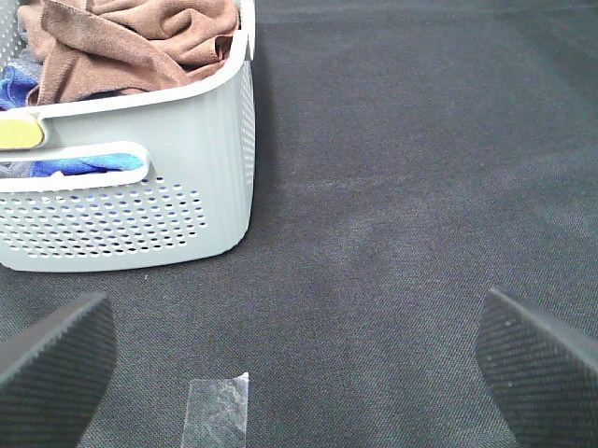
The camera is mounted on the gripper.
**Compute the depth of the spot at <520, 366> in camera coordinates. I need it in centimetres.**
About 10.3 centimetres.

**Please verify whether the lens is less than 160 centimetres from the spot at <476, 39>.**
Yes.

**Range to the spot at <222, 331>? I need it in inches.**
About 14.9 inches.

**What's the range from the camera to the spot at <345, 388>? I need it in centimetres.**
About 34.6 centimetres.

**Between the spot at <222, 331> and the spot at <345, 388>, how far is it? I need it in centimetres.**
About 10.7 centimetres.

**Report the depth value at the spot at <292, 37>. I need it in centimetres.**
About 67.5 centimetres.

